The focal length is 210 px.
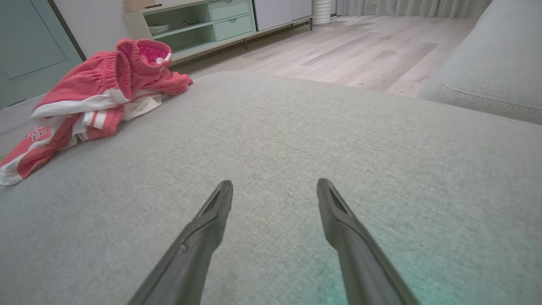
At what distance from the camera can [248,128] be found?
0.22 meters

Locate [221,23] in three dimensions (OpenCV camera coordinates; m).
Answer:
(-0.433, -1.275, 1.787)

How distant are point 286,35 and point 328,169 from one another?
9.527 feet

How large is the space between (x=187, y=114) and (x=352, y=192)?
238 mm

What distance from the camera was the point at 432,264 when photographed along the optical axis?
0.323 ft

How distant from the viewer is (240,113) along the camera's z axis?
0.26m

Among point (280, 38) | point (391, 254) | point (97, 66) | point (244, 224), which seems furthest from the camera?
point (280, 38)

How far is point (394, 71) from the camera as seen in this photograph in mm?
1269

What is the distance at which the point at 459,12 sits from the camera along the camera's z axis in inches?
91.25

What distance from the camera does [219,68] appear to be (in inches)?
70.83

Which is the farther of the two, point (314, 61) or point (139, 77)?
point (314, 61)

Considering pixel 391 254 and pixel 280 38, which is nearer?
pixel 391 254

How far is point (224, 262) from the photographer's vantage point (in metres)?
0.12

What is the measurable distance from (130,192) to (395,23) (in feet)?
10.48

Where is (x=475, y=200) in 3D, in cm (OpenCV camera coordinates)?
(12.2, 1.8, 12.0)

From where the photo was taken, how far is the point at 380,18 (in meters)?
2.74

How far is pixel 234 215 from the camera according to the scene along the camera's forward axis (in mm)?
140

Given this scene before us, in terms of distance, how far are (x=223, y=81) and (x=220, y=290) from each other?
36.7 cm

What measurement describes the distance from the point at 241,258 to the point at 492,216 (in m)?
0.14

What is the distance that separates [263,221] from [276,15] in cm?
256.3

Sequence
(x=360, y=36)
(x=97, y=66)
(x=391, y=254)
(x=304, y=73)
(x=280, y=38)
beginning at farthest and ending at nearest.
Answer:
1. (x=280, y=38)
2. (x=360, y=36)
3. (x=304, y=73)
4. (x=97, y=66)
5. (x=391, y=254)

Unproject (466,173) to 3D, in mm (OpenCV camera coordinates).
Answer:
(132, 3, 137)

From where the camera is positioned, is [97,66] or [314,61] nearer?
[97,66]
